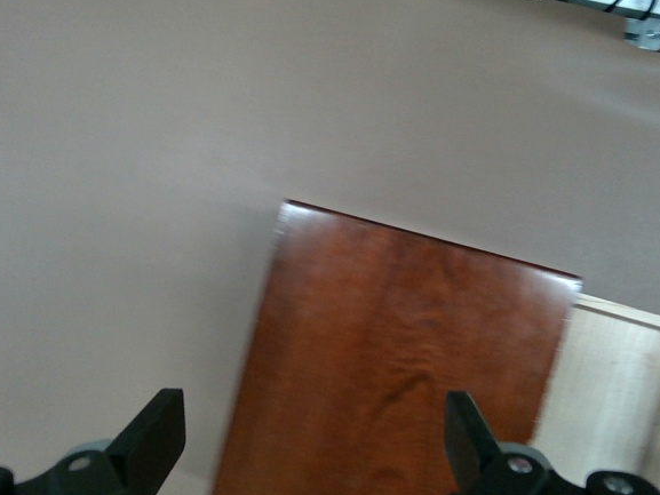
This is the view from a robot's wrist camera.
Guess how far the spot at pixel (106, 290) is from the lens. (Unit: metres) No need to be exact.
approx. 0.66 metres
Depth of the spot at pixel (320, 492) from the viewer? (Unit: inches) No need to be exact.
approx. 15 inches
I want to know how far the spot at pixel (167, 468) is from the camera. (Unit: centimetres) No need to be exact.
approx. 14 centimetres
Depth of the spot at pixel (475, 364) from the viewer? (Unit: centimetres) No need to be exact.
approx. 36 centimetres
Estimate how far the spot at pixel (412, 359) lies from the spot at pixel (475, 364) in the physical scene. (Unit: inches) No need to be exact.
approx. 2 inches
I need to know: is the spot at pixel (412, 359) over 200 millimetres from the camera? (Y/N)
Y
